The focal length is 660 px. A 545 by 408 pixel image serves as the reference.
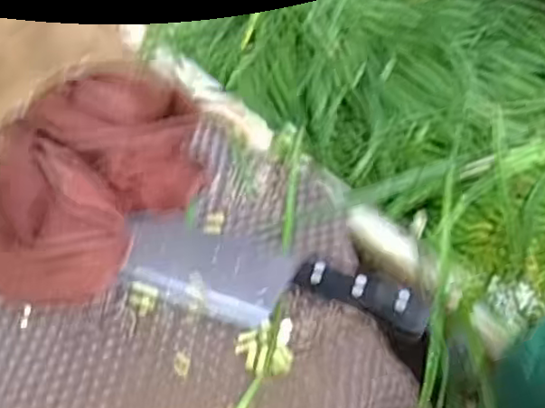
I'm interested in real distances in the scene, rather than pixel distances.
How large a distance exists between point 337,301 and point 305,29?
37.8cm

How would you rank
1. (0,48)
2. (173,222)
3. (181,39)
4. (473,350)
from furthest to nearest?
(0,48) → (181,39) → (173,222) → (473,350)

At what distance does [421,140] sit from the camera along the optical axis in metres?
0.607

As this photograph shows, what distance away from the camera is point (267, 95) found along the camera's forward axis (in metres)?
0.716

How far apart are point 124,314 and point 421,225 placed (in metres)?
0.234

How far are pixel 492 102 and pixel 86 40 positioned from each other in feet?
3.153

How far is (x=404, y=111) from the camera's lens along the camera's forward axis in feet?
2.073

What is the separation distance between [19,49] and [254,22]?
809mm

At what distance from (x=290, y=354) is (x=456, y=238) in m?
0.195

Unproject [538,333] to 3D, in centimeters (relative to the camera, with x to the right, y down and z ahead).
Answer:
(17.4, 8.5, 43.2)

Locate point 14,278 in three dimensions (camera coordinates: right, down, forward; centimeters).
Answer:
(-19.3, 5.6, 49.7)

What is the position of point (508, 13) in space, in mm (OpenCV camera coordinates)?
(275, -222, 767)

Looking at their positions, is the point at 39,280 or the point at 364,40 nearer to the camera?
the point at 39,280

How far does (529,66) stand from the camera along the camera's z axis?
69.3cm

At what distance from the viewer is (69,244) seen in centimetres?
49.4

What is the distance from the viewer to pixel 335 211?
20.68 inches

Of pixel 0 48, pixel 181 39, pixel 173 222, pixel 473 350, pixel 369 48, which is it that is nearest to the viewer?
pixel 473 350

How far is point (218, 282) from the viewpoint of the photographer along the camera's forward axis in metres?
0.484

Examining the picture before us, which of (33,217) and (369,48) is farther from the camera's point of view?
(369,48)

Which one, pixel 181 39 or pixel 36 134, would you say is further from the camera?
pixel 181 39

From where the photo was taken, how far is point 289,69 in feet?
2.376

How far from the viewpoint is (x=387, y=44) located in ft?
2.313

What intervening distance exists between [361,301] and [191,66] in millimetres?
369
